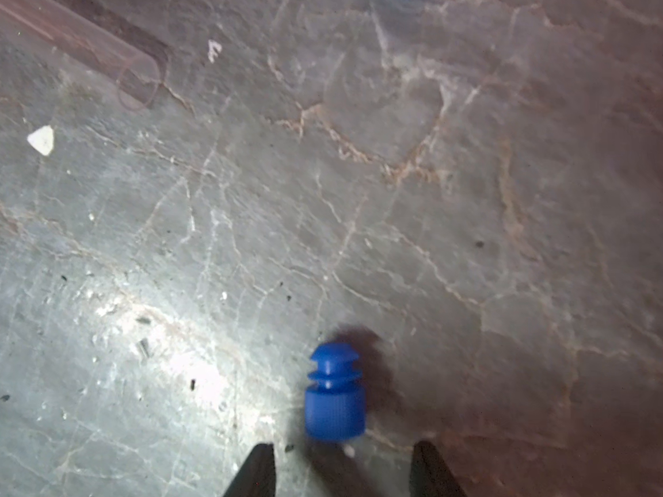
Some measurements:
Input: How much more must the gripper move forward for its fingers to be level with the blue stopper at [334, 404]? (in meters) Just the number.
Output: 0.008
Input: what's the in-plane offset to the blue stopper at [334, 404] from the tool tip's line
(in meters)
Output: left 0.002, then up 0.013
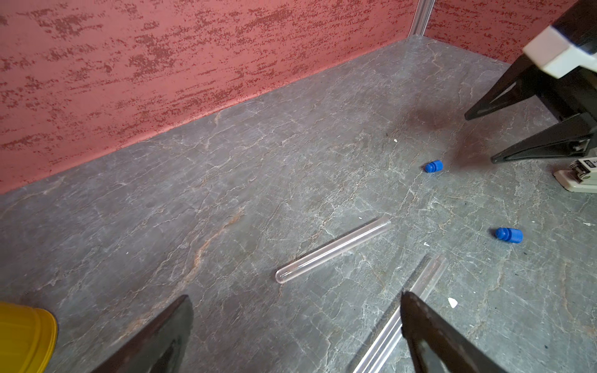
Input: How much more must the gripper move forward for its fingers to be level with the blue stopper at [511, 235]? (in meters) Just the number.
Output: 0.132
